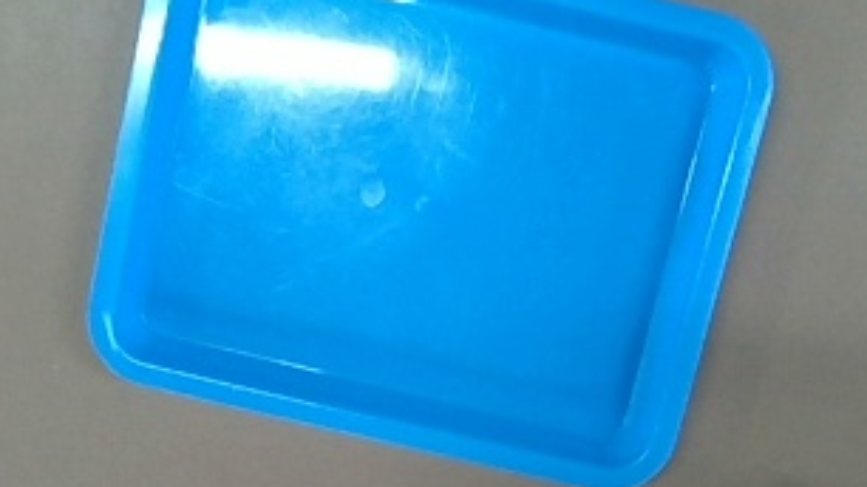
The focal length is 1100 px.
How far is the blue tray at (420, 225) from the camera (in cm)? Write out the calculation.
Real size ≈ 33.2 cm
Edges: (124, 127), (725, 268)
Size in pixels = √((725 − 124)² + (268 − 127)²) = 617 px
Distance = focal length × real size ÷ size in pixels = 1100 × 33.2 ÷ 617 = 59.2 cm
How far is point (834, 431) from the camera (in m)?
0.631
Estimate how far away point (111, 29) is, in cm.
60.6
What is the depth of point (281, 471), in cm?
64.5
